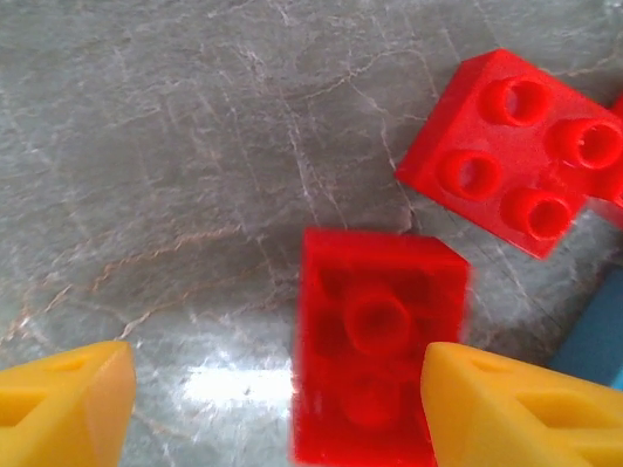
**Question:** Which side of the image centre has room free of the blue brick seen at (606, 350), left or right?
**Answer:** Left

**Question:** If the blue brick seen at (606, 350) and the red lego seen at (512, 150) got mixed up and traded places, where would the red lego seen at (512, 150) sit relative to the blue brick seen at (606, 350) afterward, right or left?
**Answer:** Right

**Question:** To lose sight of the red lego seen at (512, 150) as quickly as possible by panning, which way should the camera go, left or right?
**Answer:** Left

